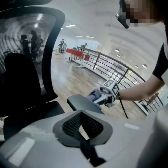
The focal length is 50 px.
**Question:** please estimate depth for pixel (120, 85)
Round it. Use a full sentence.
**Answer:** Pixel (120, 85) sits 215 centimeters from the camera.

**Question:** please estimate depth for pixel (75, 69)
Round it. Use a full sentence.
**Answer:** Pixel (75, 69) sits 214 centimeters from the camera.

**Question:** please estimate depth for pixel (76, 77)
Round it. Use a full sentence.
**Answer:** Pixel (76, 77) sits 163 centimeters from the camera.

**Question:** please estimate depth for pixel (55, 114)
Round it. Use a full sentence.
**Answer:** Pixel (55, 114) sits 25 centimeters from the camera.

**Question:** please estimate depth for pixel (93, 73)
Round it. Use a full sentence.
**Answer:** Pixel (93, 73) sits 246 centimeters from the camera.

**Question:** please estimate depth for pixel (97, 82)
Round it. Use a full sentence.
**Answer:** Pixel (97, 82) sits 185 centimeters from the camera.

